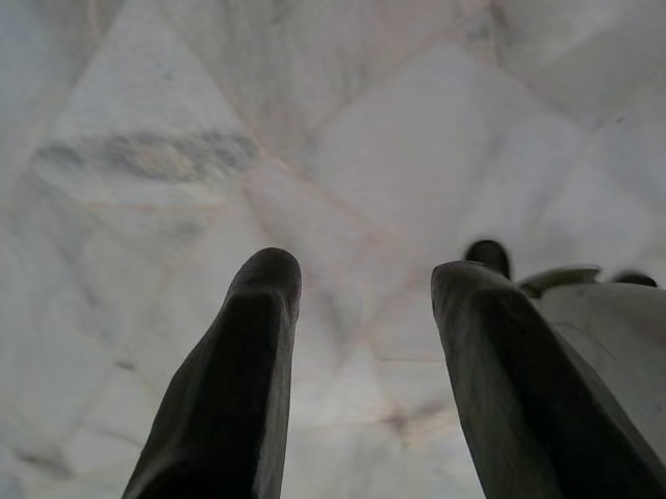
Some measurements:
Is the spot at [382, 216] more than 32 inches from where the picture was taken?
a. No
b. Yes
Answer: a
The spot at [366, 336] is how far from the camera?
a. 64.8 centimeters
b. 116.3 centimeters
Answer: a
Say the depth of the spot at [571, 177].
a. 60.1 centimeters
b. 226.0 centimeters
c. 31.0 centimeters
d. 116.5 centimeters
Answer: a
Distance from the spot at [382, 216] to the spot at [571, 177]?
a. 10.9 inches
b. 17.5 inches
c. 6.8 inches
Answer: a
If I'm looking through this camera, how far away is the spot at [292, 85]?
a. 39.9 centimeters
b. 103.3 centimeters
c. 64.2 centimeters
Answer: c
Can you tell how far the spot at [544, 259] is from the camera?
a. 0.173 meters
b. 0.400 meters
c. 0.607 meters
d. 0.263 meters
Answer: c
